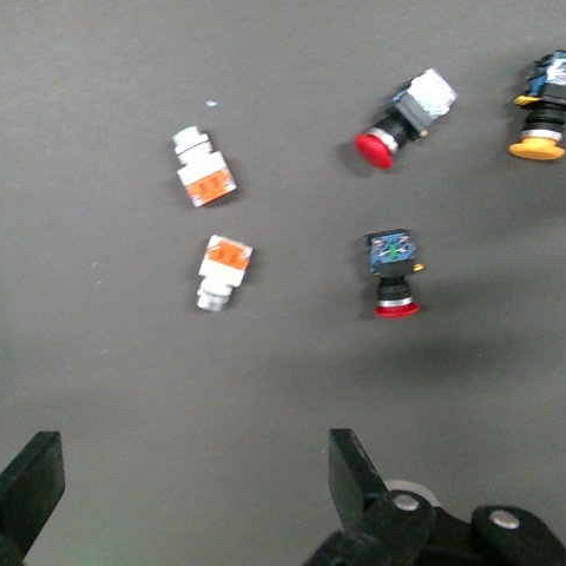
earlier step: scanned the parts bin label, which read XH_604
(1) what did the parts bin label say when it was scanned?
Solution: XH_604
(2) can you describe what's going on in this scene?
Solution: a few small parts are spread out on a plain grey surface, with black gripper fingers showing along the bottom. on the right are three push-button style parts, two with red caps and one with a yellow cap. on the left are two white pieces with orange sections.
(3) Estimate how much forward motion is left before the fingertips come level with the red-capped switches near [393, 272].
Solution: 23.5 cm
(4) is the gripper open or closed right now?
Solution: it's open
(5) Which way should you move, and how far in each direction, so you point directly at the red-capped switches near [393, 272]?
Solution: right: 15.4 cm, then up: 5.5 cm
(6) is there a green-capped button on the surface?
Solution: no, there isn't
